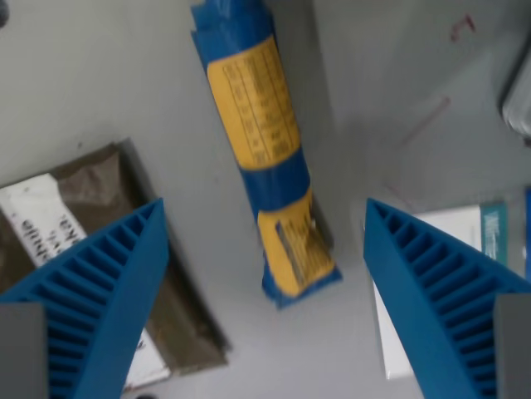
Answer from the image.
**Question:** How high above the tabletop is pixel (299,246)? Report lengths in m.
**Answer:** 0.032 meters.

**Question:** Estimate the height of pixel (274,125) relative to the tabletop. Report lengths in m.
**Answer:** 0.032 meters.

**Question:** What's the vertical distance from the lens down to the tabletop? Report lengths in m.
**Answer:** 0.246 meters.

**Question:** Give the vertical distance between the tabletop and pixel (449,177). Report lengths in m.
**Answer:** 0.000 meters.

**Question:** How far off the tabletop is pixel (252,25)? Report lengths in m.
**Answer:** 0.031 meters.

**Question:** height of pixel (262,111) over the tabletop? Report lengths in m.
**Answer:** 0.033 meters.

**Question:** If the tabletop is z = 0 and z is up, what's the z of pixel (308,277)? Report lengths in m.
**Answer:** 0.029 meters.

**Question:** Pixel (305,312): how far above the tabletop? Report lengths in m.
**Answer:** 0.000 meters.

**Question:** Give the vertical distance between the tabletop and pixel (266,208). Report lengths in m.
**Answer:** 0.032 meters.

